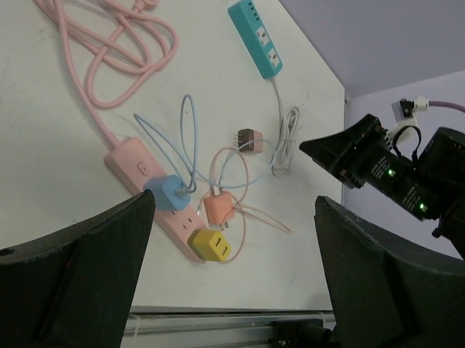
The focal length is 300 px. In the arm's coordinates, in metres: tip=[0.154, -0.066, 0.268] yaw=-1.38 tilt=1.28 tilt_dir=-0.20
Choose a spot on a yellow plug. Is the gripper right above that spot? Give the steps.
Yellow plug: pixel (210, 244)
Going straight down, the gripper lands at: (40, 212)
Gap right in the image ≈ 0.174 m
Gap up in the image ≈ -0.033 m
Image right, in the arm's axes = (cos(yaw), sin(yaw)) = (cos(-1.38), sin(-1.38)) = (0.190, -0.982)
Image up, in the arm's axes = (-sin(yaw), cos(yaw)) = (0.982, 0.190)
Move = gap right · image right + gap up · image up = 0.174 · (0.190, -0.982) + (-0.033) · (0.982, 0.190) = (0.001, -0.177) m
Target = tip + move = (0.154, -0.066) + (0.001, -0.177) = (0.155, -0.243) m
Distance to move = √(0.001² + (-0.177)²) = 0.177 m
Lined up (within 0.02 m)? 0.177 ≥ 0.02, so no
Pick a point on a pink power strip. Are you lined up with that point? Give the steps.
Pink power strip: pixel (131, 162)
Going straight down, the gripper lands at: (40, 212)
Gap right in the image ≈ 0.080 m
Gap up in the image ≈ 0.063 m
Image right, in the arm's axes = (cos(yaw), sin(yaw)) = (cos(-1.38), sin(-1.38)) = (0.190, -0.982)
Image up, in the arm's axes = (-sin(yaw), cos(yaw)) = (0.982, 0.190)
Move = gap right · image right + gap up · image up = 0.080 · (0.190, -0.982) + 0.063 · (0.982, 0.190) = (0.077, -0.067) m
Target = tip + move = (0.154, -0.066) + (0.077, -0.067) = (0.231, -0.133) m
Distance to move = √(0.077² + (-0.067)²) = 0.102 m
Lined up (within 0.02 m)? 0.102 ≥ 0.02, so no
